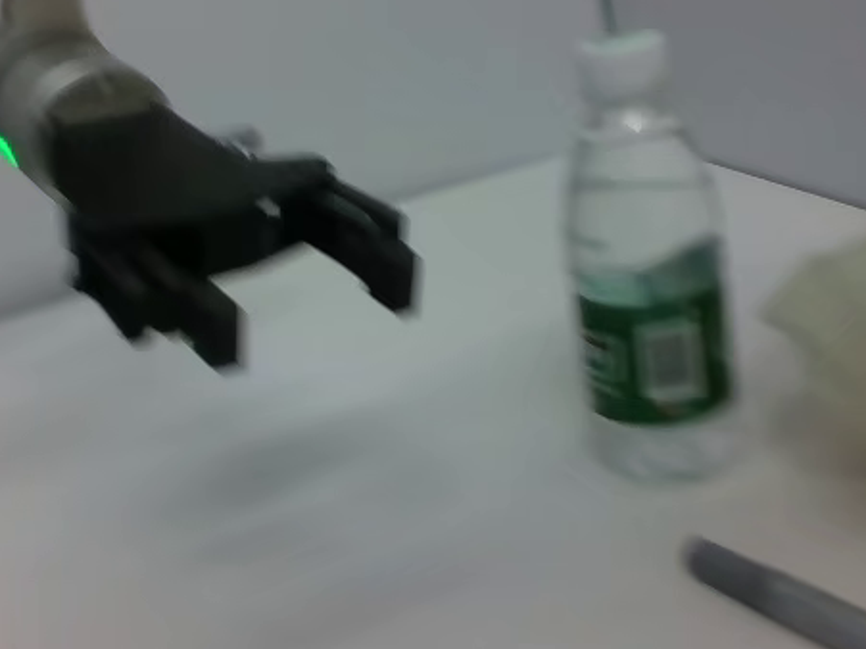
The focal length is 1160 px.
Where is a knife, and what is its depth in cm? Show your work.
Pixel: (826, 619)
Opposite edges: (822, 645), (843, 600)
Span in pixels = √((843 − 822)² + (645 − 600)²) = 50 px
Real span ≈ 1.5 cm
Distance = focal length × real span / span in pixels = 1160 × 1.5 / 50 = 34.8 cm
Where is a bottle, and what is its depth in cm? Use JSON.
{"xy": [648, 304], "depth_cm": 43.4}
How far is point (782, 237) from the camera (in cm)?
68.1
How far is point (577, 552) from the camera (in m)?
0.432
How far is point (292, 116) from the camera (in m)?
0.863
